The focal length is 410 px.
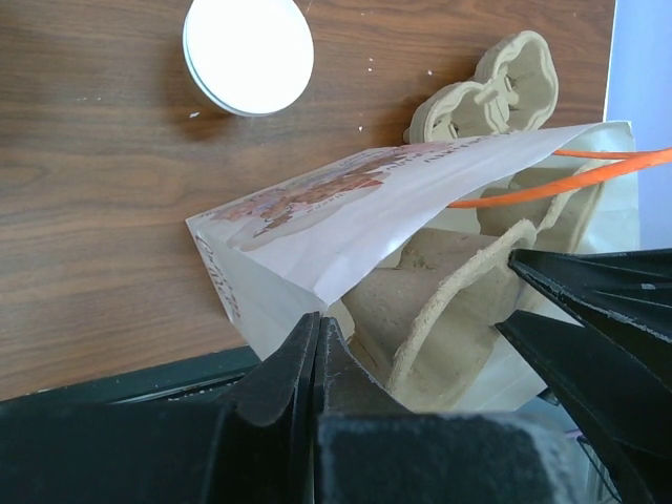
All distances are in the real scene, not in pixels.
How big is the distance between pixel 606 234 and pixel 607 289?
12.2 centimetres

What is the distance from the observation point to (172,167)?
1.188ft

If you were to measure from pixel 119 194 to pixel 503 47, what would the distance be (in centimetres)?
41.9

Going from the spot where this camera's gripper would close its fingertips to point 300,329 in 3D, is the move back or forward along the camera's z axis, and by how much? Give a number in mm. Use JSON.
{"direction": "back", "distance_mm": 22}

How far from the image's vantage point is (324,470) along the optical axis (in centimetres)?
3.1

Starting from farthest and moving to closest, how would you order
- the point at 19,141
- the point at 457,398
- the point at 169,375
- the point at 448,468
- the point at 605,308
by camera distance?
the point at 169,375 > the point at 19,141 > the point at 457,398 > the point at 605,308 > the point at 448,468

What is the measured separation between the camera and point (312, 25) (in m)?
0.402

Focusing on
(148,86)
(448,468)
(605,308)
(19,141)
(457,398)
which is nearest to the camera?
(448,468)

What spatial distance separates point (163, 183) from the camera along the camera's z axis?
0.361 metres

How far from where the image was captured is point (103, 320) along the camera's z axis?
1.167ft

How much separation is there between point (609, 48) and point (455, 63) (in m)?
0.337

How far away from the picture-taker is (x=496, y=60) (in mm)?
441

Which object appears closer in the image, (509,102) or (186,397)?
(186,397)

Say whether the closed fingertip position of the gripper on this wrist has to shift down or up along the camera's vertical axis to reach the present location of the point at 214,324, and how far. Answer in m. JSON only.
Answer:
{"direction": "down", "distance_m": 0.045}

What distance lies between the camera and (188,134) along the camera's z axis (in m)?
0.364

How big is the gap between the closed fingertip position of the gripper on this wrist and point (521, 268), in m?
0.095

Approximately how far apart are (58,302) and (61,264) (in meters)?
0.033

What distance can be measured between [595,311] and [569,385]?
0.040 meters

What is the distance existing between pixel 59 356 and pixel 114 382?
0.052m

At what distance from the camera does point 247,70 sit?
0.278 m

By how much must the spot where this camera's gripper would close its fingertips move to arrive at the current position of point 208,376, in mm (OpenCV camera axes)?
(-128, 98, 264)

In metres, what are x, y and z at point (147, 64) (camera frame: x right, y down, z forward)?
(-0.163, -0.160, 0.339)

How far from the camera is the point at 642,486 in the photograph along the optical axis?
13.9cm

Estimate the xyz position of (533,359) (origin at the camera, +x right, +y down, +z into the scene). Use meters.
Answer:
(0.087, 0.048, 0.186)

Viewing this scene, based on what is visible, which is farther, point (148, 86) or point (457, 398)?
point (148, 86)

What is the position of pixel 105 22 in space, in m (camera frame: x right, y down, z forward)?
(-0.188, -0.184, 0.320)

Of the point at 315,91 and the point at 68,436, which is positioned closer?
the point at 68,436
